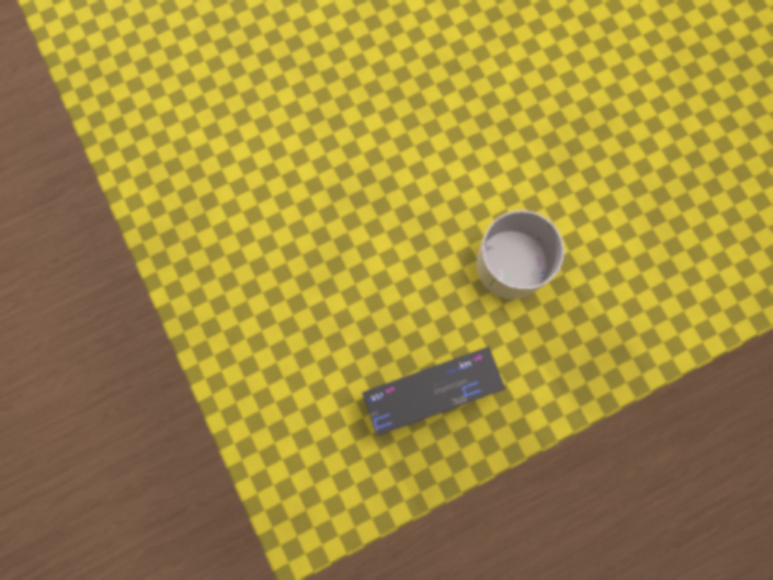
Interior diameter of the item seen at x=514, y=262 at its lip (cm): 6.7 centimetres
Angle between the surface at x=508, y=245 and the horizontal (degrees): 0°
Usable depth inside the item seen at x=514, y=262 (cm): 5.4 centimetres
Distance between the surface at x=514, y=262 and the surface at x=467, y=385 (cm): 13.9 centimetres
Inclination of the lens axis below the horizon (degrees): 79°
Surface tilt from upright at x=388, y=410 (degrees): 90°
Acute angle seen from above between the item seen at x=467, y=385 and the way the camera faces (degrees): 74°
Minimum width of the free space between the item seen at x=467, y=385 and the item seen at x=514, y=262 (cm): 5.4 centimetres
